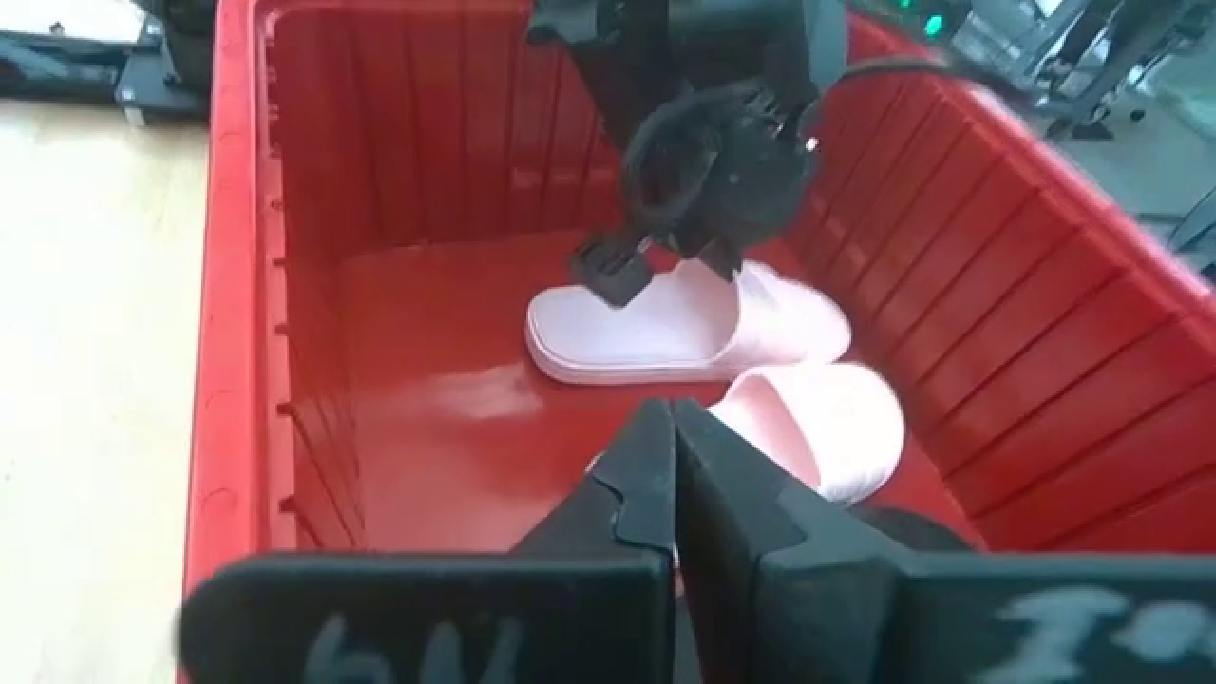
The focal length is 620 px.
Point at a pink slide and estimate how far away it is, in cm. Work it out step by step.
Pixel: (703, 329)
Opposite edges: (526, 327), (843, 315)
Size in the image = √((843 - 526)² + (327 - 315)²) = 317 px
True size ≈ 25.7 cm
Distance = focal length × true size / size in the image = 620 × 25.7 / 317 = 50.3 cm
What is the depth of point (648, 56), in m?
0.316
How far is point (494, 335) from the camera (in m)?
0.471
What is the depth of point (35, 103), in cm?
51.8
